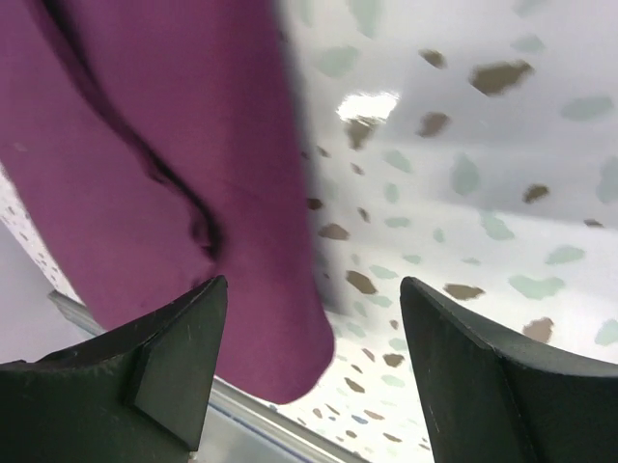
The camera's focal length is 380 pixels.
### Between the point at (252,247) and the cloth @ (183,145), how far is it?
57 mm

### Between the point at (477,421) and the point at (168,104), how far is it?
161 mm

### Between the point at (495,355) and the point at (525,198), how far is it?
99 mm

### Between the point at (425,106) and the point at (365,19), how far is it?
39 mm

### Say the depth of the cloth @ (183,145).
168 mm

